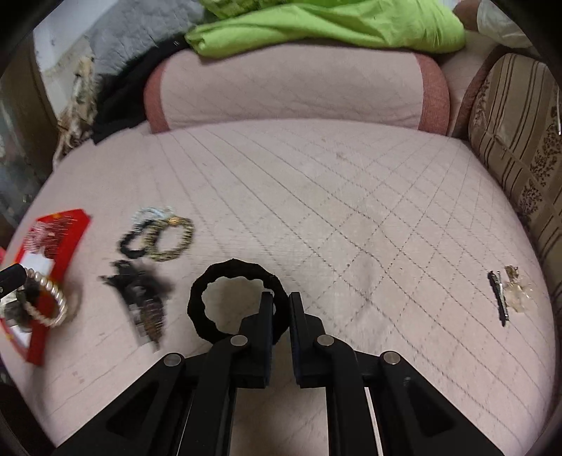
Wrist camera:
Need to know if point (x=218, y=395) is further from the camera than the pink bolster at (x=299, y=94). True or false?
False
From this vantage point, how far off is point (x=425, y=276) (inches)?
6.7 in
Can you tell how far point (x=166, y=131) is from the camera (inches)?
18.1 in
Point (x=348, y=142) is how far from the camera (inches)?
12.4 in
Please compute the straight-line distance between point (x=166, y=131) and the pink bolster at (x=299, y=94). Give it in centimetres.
34.8 cm
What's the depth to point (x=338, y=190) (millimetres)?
245 mm
